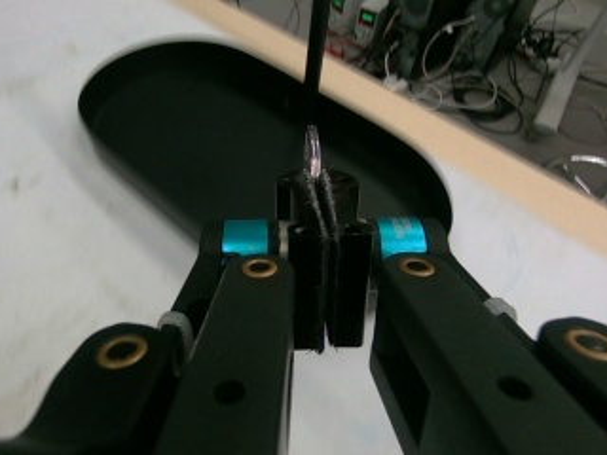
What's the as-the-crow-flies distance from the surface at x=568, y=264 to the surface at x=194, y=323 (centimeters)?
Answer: Roughly 28.1 centimeters in a straight line.
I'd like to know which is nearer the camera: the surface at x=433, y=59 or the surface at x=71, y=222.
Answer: Closer: the surface at x=71, y=222
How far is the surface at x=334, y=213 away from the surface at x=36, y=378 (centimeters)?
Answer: It's about 19.8 centimeters.
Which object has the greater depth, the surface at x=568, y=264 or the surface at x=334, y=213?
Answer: The surface at x=568, y=264, it's more distant.
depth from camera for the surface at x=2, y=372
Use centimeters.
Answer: That's 20.4 centimeters.
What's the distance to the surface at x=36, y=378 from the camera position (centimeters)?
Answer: It's 20.4 centimeters away.
